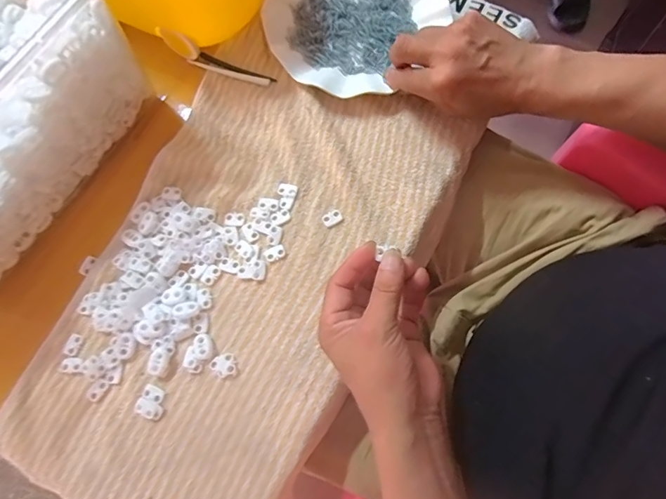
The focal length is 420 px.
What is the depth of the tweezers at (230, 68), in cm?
44.2
